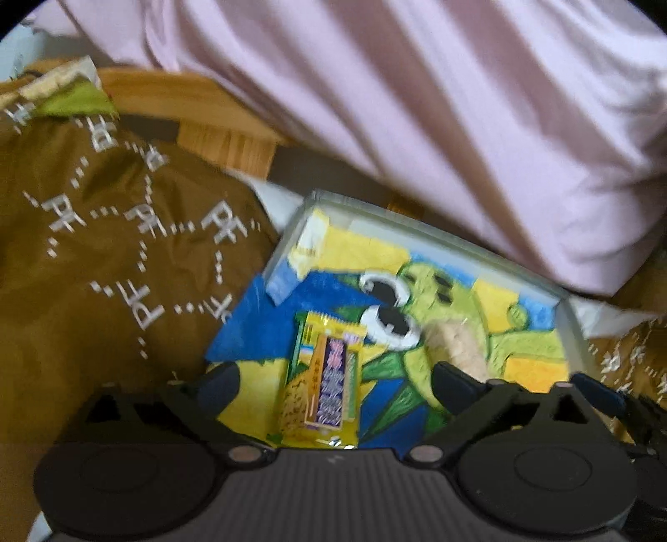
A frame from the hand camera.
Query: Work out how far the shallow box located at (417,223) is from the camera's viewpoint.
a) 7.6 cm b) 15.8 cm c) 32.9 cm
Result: c
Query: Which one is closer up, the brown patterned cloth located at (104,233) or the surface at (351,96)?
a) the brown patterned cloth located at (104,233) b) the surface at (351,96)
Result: a
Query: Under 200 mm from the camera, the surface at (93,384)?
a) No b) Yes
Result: b
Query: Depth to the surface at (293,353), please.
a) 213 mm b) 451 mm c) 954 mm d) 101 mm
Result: a
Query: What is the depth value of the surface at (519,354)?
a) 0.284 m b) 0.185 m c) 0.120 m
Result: a
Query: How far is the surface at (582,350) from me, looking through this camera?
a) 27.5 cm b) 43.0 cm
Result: a
